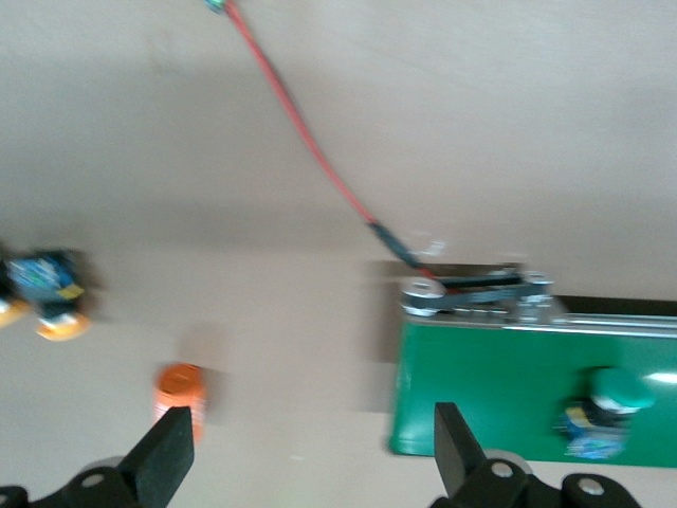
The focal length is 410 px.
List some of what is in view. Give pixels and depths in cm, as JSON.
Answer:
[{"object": "yellow-capped bottle", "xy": [48, 294], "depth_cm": 36.0}]

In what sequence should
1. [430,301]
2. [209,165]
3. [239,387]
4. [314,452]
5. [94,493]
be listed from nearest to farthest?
[94,493] < [430,301] < [209,165] < [239,387] < [314,452]

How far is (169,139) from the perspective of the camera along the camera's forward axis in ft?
1.063

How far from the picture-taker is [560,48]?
0.949 ft

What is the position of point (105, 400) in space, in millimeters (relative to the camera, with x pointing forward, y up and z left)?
(455, -159, 265)

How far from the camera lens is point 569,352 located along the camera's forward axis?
1.065 feet

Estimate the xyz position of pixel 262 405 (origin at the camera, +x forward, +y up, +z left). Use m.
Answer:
(0.453, -0.163, 0.087)

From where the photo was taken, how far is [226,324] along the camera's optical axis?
0.404 m

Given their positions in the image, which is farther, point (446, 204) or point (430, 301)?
point (446, 204)

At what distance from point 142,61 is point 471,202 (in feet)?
0.907

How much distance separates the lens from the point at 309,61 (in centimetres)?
29.7

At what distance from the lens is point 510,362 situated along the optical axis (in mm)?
330

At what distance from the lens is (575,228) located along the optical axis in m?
0.350

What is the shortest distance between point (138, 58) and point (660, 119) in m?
0.394

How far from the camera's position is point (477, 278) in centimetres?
33.7

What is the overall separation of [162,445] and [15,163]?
330mm

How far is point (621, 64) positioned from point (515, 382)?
0.254 meters

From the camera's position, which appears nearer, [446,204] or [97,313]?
[446,204]
